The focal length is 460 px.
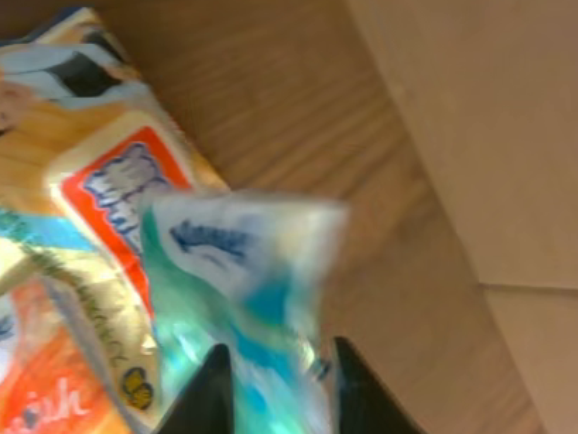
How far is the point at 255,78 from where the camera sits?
26.4 centimetres

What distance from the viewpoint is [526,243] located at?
0.293m

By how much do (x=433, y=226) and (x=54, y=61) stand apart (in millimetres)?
252

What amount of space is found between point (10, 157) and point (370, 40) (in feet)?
0.783

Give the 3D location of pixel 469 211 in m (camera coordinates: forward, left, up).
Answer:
(0.314, -0.122, 0.004)

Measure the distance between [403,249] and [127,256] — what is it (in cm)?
19.3

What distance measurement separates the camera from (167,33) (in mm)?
240

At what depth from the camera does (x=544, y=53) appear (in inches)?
9.04

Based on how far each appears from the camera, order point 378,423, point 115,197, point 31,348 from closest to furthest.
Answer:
point 378,423 → point 31,348 → point 115,197

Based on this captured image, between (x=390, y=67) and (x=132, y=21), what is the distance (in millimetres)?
166

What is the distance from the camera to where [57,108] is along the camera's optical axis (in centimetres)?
15.9

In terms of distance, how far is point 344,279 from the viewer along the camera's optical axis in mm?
279

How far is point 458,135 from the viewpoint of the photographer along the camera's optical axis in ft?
0.956

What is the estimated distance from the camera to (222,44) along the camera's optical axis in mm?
256

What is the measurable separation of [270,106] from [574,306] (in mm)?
223

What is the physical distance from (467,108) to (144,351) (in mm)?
227

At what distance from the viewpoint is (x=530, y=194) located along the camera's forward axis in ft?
0.899

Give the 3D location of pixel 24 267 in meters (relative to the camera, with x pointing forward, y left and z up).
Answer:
(0.149, 0.088, -0.017)

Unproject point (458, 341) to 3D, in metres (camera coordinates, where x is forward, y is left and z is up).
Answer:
(0.321, -0.117, -0.086)

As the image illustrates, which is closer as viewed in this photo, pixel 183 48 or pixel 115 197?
pixel 115 197

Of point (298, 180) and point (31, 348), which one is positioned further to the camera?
point (298, 180)

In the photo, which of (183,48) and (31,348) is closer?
(31,348)

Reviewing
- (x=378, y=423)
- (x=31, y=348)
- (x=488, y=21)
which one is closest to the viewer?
(x=378, y=423)
